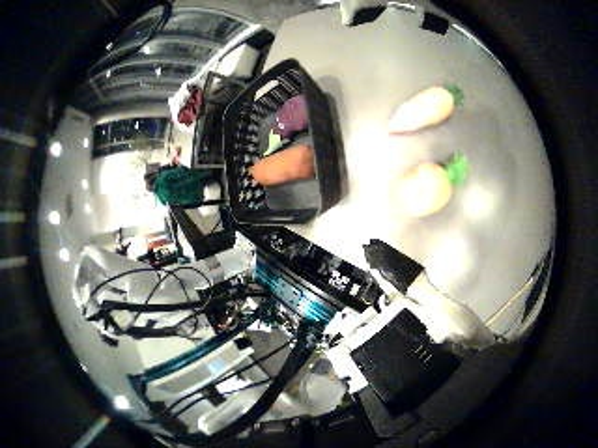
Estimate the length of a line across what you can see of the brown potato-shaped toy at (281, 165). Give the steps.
True span ≈ 7.5 cm
Edges: (279, 151), (284, 181)
Span in the image = √((284 − 279)² + (181 − 151)²) = 30 px
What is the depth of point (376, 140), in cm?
25.8
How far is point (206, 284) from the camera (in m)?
0.397
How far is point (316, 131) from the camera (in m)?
0.220
